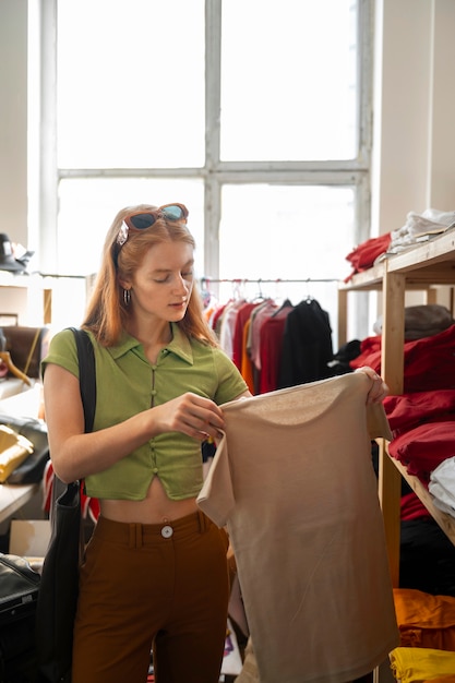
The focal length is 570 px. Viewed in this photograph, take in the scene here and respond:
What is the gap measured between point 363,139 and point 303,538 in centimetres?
347

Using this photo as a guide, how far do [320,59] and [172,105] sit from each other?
1.10 m

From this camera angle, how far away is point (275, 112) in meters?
4.10

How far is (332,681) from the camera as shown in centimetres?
129

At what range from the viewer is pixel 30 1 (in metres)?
3.88

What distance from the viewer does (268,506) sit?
128 cm

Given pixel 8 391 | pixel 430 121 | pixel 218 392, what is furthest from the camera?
pixel 430 121

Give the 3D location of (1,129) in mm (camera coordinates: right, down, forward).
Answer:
(-1544, -1451, 3893)

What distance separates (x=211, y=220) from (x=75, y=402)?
307 centimetres

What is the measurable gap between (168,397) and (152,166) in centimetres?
314

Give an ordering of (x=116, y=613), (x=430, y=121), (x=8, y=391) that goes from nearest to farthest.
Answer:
(x=116, y=613)
(x=8, y=391)
(x=430, y=121)

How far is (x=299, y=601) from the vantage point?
1286 millimetres

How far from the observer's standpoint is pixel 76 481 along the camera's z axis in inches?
52.8

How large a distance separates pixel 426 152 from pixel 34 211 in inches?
107

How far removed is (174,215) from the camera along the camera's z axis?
1.46 meters

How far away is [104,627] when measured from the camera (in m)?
1.25

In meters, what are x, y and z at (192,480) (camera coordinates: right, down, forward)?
(-0.08, 0.34, 1.38)

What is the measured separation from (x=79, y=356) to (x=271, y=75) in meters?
3.42

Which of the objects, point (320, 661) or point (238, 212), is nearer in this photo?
point (320, 661)

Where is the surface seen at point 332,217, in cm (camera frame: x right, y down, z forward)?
(77, -91, 417)

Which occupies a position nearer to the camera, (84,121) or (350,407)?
(350,407)

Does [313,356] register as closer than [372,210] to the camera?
Yes

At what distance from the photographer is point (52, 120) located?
13.7ft
